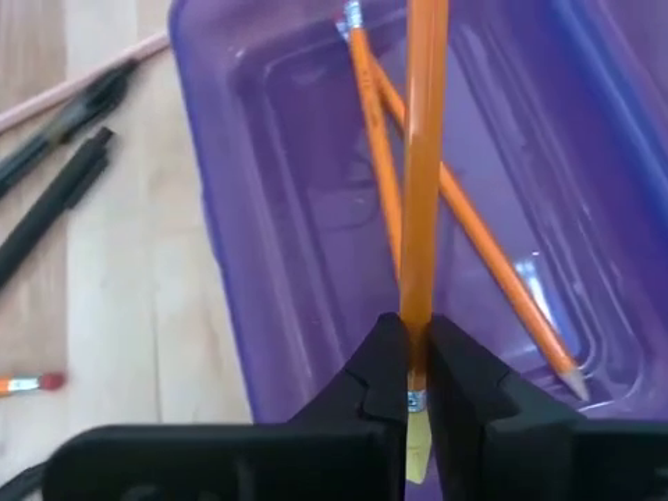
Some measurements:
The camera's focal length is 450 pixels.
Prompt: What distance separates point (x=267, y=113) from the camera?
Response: About 21 centimeters from the camera.

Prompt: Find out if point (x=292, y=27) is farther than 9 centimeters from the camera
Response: Yes.

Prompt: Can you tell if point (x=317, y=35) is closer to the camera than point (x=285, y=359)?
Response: No.

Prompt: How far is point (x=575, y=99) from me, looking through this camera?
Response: 16 centimeters or so.

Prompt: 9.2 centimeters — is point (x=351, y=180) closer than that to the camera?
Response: No.

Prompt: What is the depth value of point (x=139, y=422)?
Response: Close to 19 centimeters.

